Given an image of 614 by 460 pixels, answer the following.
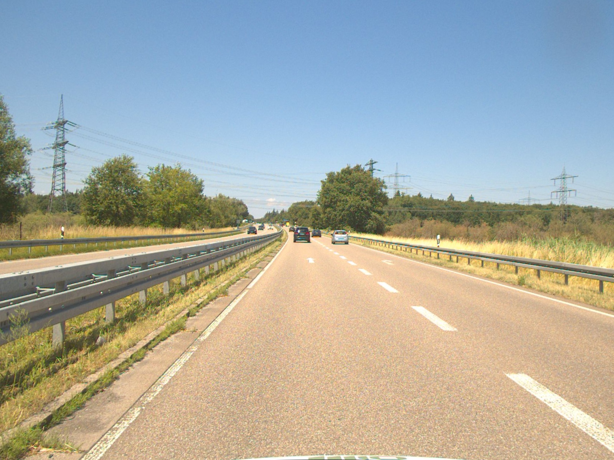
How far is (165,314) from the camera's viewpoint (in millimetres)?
10238

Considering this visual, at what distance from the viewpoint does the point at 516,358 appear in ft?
24.9

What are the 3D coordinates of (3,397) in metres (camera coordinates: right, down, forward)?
(-2.51, 1.32, 5.21)

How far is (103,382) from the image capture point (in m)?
5.98

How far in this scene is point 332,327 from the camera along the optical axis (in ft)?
32.1

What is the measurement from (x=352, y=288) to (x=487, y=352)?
8316 mm

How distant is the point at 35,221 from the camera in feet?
197

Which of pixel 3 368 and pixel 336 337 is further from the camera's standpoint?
pixel 336 337

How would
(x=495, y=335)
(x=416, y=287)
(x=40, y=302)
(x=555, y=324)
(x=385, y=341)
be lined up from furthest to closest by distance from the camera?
(x=416, y=287) > (x=555, y=324) > (x=495, y=335) > (x=385, y=341) > (x=40, y=302)

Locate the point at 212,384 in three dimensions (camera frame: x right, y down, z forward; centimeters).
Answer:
(-94, 146, 618)

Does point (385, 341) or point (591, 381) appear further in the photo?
point (385, 341)

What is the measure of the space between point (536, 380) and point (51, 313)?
5103mm

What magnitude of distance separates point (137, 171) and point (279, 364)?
7598 cm

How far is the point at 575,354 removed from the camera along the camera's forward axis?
7827 mm

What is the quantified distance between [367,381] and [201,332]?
370cm

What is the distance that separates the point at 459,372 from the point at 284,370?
1.93 metres

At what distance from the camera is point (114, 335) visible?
330 inches

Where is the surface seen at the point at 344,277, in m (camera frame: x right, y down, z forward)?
(1.24, 1.47, 20.22)

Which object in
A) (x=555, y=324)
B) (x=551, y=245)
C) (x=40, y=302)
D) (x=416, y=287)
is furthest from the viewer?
(x=551, y=245)

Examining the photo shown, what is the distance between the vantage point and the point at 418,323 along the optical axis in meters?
10.3

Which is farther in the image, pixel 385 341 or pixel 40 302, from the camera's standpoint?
pixel 385 341

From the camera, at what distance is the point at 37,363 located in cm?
642

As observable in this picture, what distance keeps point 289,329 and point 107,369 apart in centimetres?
361
